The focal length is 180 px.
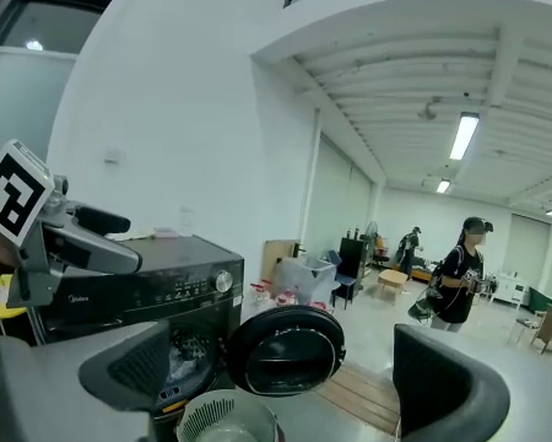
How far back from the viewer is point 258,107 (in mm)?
1543

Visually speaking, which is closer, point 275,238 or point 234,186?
point 234,186

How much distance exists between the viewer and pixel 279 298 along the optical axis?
4.140 feet

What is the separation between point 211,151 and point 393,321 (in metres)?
3.17

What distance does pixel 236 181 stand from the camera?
1.51 metres

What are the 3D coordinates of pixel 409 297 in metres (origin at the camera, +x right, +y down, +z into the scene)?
(2.837, 1.580, 3.199)

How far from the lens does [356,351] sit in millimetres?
1586

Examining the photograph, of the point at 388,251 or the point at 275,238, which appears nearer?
the point at 275,238

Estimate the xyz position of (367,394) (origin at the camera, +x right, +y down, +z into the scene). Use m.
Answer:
(0.636, 1.188, 0.877)

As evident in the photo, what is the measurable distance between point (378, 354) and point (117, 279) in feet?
7.55

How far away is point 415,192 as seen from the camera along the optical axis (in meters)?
4.71

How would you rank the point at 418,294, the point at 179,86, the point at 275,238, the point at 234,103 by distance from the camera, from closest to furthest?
the point at 179,86
the point at 234,103
the point at 275,238
the point at 418,294

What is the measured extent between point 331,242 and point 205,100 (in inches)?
119.07

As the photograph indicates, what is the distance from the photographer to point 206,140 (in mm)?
1262

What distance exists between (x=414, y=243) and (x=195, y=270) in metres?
5.57

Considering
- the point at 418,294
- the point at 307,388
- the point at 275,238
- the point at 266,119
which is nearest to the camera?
the point at 307,388

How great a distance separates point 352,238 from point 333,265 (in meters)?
1.33

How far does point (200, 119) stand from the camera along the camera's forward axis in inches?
47.03

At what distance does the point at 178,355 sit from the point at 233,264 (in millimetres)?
516

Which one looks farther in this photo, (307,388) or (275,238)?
(275,238)

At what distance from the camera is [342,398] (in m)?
0.85

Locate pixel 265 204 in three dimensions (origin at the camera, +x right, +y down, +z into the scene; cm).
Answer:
(-10.2, -16.3, 180.5)

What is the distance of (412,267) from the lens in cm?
444.6
